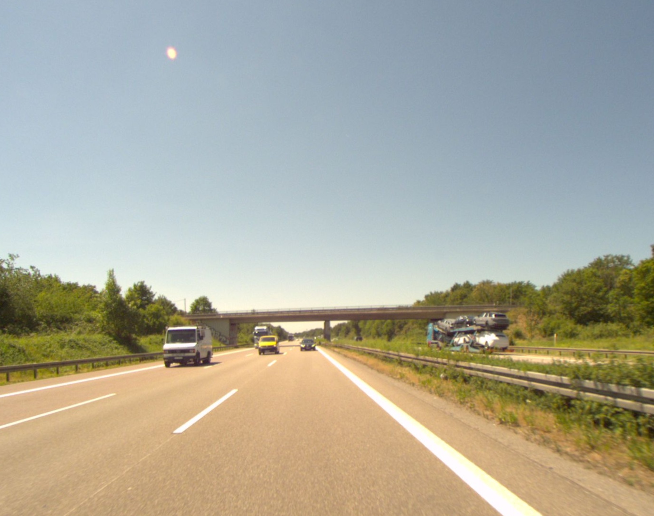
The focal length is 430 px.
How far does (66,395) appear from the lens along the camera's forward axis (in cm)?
1333

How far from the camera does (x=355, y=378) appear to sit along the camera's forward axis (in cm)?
1605

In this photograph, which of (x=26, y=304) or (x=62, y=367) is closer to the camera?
(x=62, y=367)

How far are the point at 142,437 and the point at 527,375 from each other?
7.16 meters

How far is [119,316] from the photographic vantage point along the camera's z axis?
4031 centimetres

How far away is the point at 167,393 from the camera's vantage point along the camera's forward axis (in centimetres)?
1313

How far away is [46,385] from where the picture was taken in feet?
55.2

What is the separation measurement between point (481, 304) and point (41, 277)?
68856mm

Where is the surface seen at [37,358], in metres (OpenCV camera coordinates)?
(-17.78, 6.12, 24.95)

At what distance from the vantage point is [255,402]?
1063 cm

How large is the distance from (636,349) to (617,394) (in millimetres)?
36912

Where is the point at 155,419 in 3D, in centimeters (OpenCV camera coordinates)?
(-372, 347, 868)

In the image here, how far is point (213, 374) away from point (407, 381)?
1009 cm

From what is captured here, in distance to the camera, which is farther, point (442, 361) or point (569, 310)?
point (569, 310)

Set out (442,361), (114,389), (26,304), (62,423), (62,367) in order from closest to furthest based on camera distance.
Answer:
(62,423) < (442,361) < (114,389) < (62,367) < (26,304)

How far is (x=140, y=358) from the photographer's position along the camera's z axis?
122ft

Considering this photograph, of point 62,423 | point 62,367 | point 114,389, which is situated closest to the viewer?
point 62,423

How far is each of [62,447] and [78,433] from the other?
47.1 inches

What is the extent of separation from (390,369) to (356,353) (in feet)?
46.7

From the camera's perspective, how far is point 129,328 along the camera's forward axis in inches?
1582

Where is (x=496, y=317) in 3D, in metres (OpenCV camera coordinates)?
(15.13, 5.66, 39.53)

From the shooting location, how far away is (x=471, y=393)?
1038cm

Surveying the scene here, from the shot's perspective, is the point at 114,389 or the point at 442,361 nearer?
the point at 442,361
